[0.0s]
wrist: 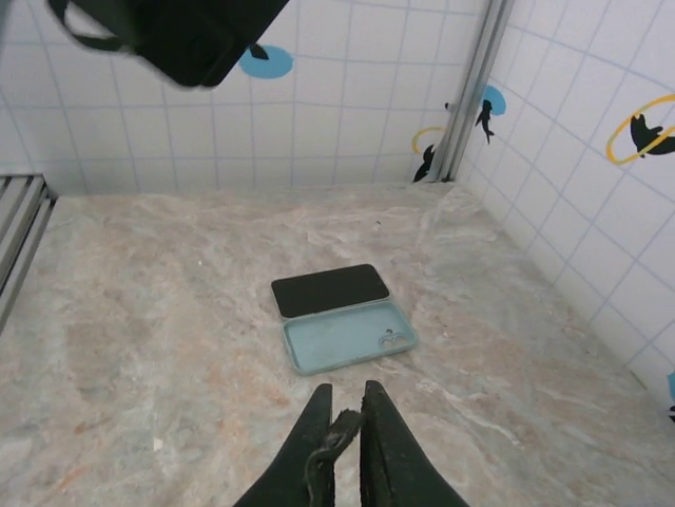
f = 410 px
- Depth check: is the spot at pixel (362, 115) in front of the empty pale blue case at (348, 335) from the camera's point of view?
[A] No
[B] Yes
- A
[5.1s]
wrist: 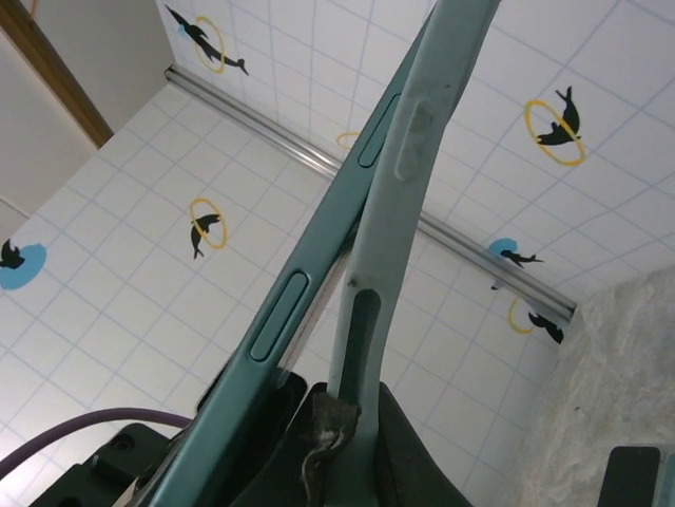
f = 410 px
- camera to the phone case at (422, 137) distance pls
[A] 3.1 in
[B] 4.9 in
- A
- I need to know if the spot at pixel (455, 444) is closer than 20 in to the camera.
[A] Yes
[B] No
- B
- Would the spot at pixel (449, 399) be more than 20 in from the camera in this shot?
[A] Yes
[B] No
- A
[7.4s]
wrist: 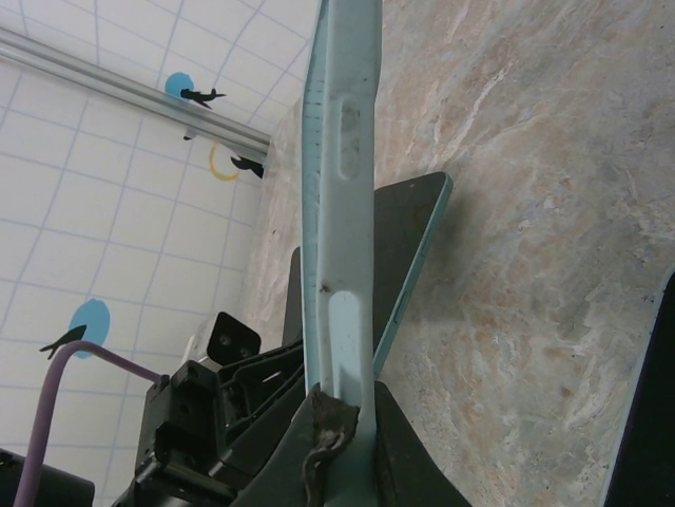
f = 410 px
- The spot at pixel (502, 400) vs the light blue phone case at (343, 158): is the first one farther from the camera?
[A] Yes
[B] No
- A
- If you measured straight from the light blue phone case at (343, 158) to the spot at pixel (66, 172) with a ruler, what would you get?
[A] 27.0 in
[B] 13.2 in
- A
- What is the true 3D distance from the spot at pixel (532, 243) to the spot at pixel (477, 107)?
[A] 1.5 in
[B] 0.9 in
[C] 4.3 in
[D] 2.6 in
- C
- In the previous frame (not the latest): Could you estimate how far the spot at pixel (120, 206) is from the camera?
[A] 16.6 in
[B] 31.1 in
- B
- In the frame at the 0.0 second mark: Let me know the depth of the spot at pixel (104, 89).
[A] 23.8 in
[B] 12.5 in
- A
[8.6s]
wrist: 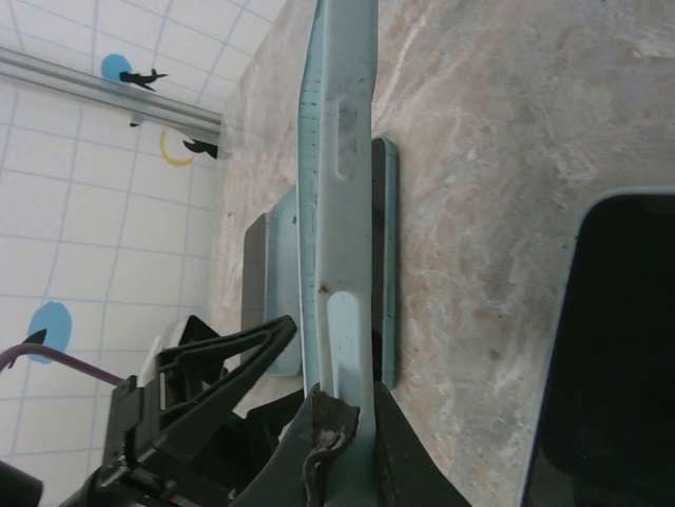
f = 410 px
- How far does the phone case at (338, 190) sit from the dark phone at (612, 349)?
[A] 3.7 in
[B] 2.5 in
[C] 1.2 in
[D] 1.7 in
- A
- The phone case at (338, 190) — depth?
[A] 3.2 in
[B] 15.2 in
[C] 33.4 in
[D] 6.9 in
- A
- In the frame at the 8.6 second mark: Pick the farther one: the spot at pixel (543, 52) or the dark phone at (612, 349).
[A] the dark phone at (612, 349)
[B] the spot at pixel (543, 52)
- B
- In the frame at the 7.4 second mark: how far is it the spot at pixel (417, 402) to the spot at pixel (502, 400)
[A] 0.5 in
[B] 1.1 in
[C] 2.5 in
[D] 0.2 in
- C
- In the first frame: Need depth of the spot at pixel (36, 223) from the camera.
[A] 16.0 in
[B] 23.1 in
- B
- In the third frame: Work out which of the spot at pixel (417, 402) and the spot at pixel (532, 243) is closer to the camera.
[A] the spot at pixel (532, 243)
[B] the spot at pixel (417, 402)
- A
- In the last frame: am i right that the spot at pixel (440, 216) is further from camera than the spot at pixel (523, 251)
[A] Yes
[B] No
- A
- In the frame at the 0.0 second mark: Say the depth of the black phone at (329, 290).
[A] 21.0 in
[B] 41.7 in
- A
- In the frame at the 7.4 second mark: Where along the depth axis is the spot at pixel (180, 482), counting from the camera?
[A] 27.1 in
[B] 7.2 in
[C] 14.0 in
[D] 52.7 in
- B
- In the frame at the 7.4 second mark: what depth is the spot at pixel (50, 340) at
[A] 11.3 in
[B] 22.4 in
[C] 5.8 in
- B
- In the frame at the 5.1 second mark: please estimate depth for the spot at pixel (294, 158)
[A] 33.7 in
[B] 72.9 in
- A
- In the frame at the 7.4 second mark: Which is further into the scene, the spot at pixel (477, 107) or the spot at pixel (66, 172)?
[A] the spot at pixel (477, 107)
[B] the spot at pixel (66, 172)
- B
